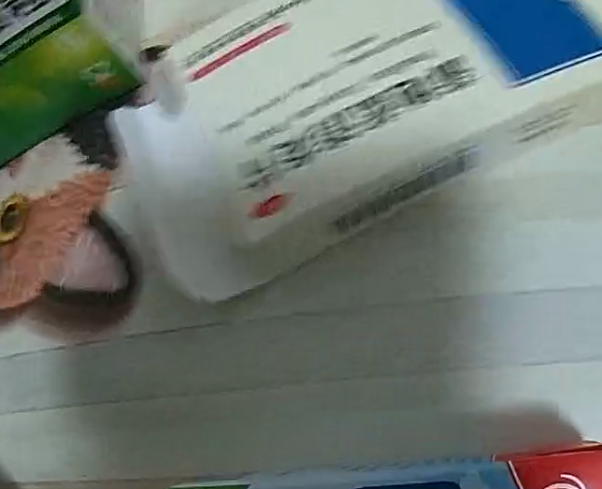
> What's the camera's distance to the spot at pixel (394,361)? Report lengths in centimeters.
12.9 centimeters
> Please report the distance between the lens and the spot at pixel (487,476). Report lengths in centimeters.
8.5 centimeters
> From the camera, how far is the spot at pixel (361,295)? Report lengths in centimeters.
13.6 centimeters
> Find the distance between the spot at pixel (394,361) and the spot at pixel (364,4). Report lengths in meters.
0.095 meters
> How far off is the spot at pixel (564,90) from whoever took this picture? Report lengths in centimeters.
12.5 centimeters
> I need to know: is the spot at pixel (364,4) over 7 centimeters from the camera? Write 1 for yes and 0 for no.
1
